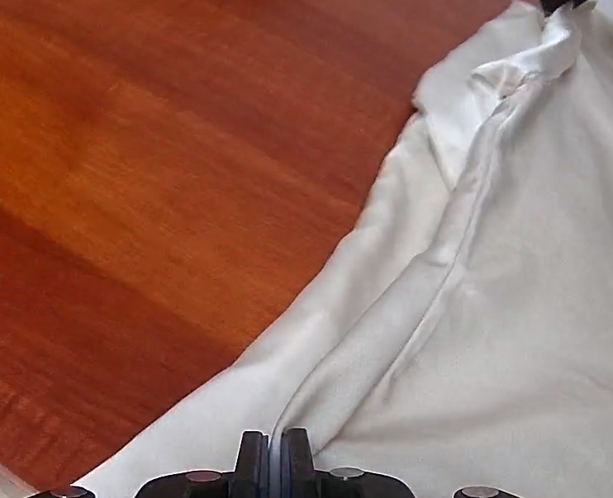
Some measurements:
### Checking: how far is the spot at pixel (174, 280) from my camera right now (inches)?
9.7 inches

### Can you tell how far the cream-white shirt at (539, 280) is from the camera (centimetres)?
29.8 centimetres

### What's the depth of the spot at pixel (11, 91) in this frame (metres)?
0.284 metres

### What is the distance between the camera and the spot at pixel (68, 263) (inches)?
9.3 inches

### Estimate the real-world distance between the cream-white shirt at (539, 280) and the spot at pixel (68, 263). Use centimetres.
22.1 centimetres

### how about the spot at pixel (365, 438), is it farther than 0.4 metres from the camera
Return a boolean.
false

